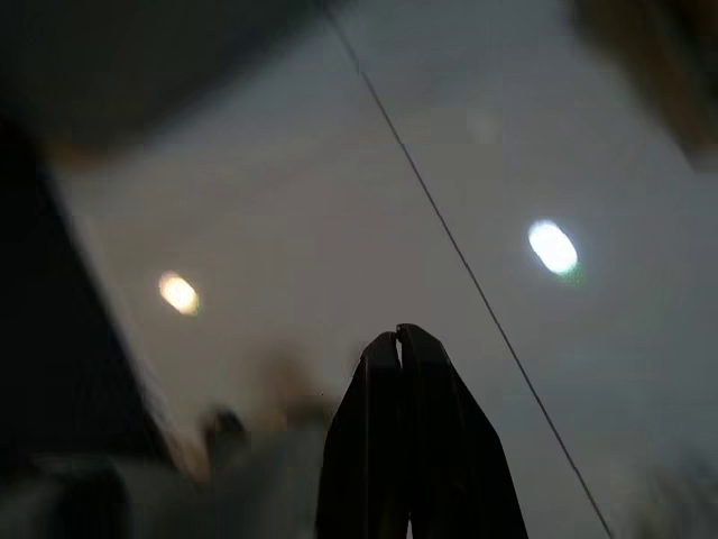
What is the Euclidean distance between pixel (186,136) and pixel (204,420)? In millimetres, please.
roughly 518 mm
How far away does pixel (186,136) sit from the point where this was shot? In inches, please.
roughly 33.9 in
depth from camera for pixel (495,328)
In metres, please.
roughly 0.680 m
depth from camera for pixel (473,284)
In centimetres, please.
roughly 69.0 cm
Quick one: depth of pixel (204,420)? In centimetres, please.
roughly 72.5 cm
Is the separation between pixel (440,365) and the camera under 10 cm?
yes
